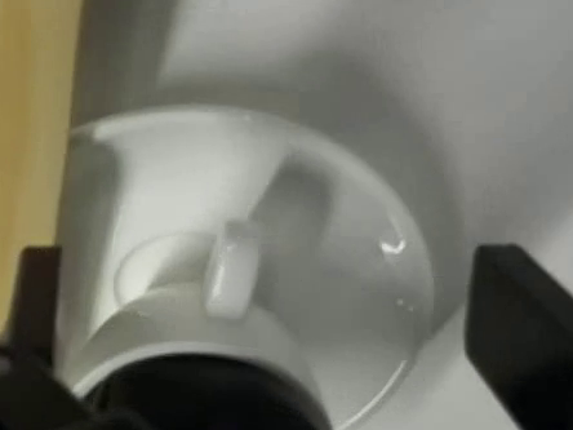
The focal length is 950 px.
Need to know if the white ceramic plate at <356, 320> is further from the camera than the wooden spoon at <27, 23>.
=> Yes.
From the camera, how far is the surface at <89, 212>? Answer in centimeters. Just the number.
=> 23.2
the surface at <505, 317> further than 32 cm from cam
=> No.
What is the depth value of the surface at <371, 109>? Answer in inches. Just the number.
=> 9.3
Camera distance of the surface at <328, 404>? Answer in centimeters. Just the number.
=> 27.6
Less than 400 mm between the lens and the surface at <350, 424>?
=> Yes.
